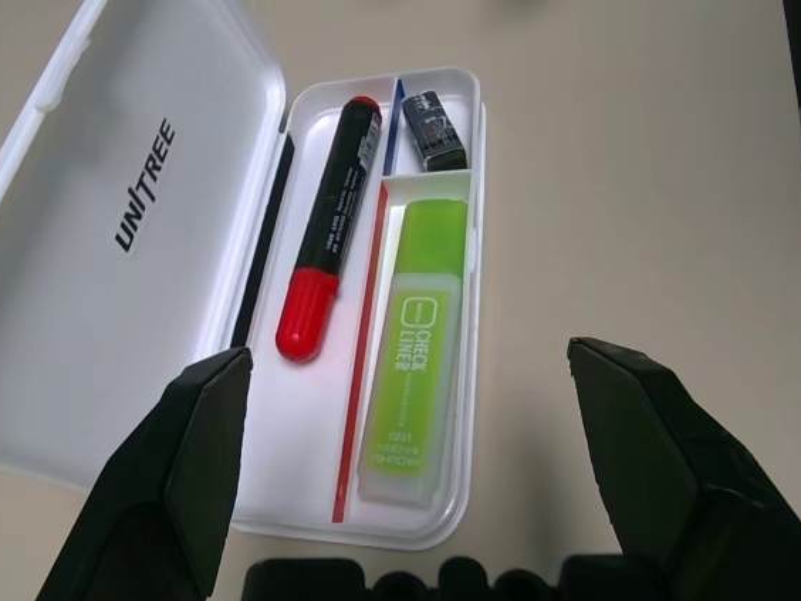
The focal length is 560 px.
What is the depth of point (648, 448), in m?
0.089
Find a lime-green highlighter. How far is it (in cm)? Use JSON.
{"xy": [402, 448], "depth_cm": 16.8}
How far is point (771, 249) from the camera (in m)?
0.186
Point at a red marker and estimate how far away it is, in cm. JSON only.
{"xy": [320, 259], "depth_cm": 20.5}
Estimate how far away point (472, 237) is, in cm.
20.1
